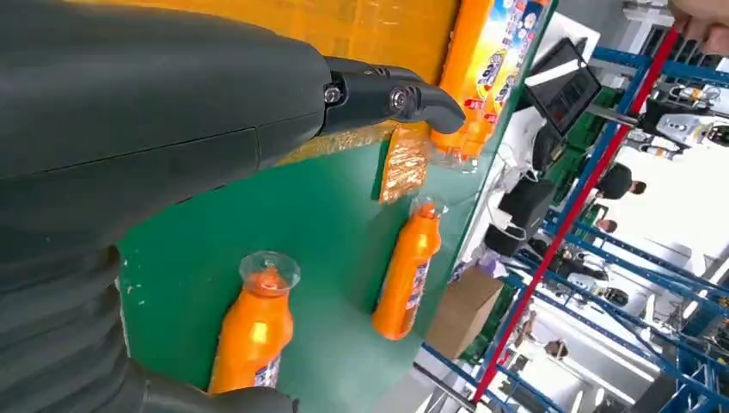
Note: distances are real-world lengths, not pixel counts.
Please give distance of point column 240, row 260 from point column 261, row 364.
Approximately 11.2 cm
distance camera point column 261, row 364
Approximately 38.3 cm
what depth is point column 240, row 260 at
Approximately 37.3 cm
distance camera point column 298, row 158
Approximately 37.2 cm
